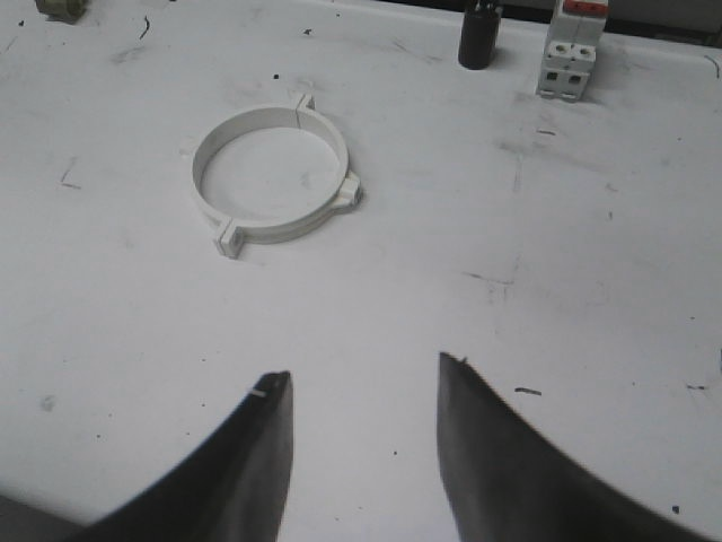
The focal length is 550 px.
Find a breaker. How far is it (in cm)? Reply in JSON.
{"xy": [578, 23], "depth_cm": 41.7}
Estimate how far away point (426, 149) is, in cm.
44.0
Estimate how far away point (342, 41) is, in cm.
51.3
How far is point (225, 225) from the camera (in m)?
0.39
